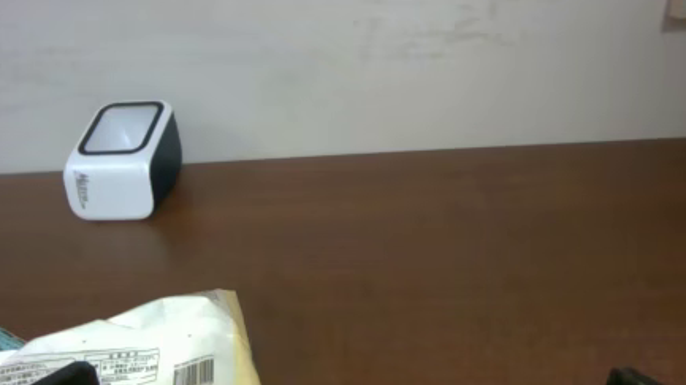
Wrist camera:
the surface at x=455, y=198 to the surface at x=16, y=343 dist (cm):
38.6
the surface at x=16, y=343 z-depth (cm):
26.9
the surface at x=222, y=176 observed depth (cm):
60.1
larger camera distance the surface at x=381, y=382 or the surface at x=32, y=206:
surface at x=32, y=206
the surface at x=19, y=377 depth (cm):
23.8
